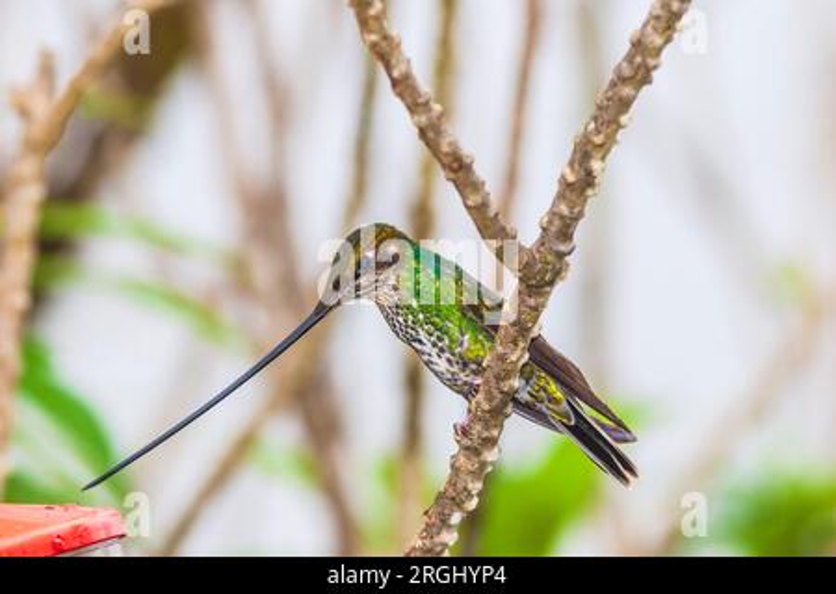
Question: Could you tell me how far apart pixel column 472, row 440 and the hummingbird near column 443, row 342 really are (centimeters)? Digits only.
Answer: 5.6

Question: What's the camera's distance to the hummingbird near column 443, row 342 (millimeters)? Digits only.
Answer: 675

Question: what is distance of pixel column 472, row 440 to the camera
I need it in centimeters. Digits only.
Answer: 62.6

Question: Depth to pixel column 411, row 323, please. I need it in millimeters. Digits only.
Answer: 663

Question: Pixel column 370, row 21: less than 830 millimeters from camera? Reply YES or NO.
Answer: YES

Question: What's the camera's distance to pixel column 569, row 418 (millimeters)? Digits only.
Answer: 682

